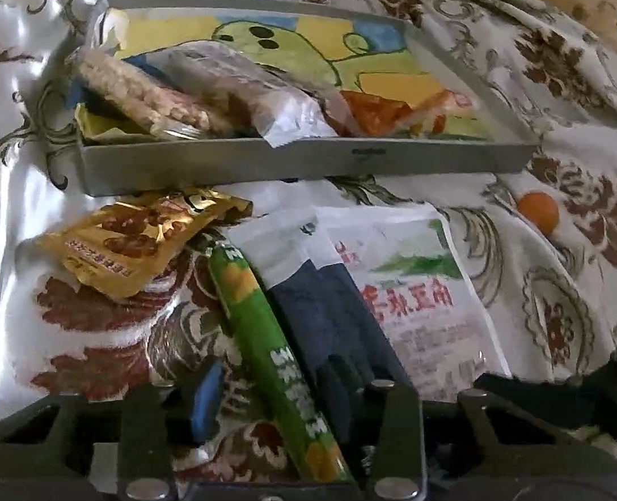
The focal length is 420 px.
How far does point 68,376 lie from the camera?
0.126 m

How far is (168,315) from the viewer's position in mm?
160

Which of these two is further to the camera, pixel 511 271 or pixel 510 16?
pixel 510 16

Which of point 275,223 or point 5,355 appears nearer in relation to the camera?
point 5,355

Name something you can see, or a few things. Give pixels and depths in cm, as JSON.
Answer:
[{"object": "green stick snack", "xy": [267, 344], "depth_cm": 16.1}, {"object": "grey tray", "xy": [296, 160], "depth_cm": 24.5}, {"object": "gold packet", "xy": [136, 243], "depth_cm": 17.6}]

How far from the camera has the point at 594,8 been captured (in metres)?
0.454

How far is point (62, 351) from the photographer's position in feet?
0.431

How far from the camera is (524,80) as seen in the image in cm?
43.7

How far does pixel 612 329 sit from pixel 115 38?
46.3cm

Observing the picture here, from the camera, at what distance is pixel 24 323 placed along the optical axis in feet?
0.436

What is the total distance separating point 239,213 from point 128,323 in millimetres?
89

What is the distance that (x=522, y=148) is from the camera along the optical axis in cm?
31.6

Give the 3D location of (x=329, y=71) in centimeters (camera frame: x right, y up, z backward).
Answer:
(2.2, 16.7, -37.3)

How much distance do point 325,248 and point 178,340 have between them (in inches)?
3.30

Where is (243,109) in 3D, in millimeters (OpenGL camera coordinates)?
(-37, 82, -235)

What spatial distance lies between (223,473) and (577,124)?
448 millimetres

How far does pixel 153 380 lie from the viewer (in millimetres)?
142

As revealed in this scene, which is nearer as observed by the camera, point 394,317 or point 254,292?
point 254,292
